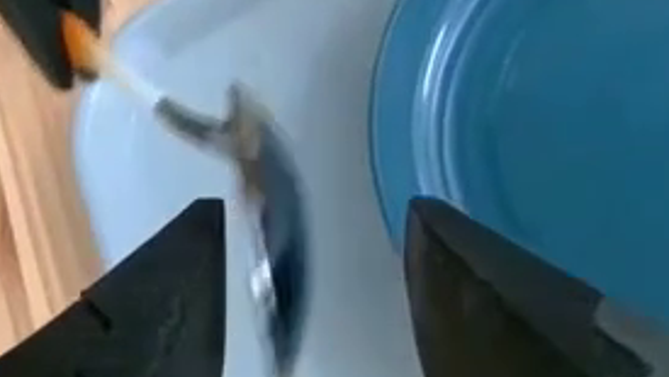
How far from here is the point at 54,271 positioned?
357 mm

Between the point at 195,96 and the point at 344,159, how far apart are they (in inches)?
3.24

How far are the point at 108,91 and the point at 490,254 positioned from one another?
307mm

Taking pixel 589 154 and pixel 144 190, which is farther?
pixel 144 190

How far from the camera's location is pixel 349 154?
33.2 cm

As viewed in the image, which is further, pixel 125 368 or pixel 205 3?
pixel 205 3

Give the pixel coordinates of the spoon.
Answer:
(280,220)

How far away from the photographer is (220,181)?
0.345 meters

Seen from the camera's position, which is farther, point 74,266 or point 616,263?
point 74,266

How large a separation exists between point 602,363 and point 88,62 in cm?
17.4

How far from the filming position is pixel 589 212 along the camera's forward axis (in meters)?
0.292

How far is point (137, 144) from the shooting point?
36.3 cm

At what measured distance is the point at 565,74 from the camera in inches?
12.21

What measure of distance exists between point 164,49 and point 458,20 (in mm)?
144

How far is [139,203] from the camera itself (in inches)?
13.82

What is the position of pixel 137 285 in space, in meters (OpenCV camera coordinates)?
(-0.019, 0.009, 0.076)

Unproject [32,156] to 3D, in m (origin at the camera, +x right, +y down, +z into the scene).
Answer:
(-0.153, -0.016, 0.386)

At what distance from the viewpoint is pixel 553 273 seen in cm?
8.5
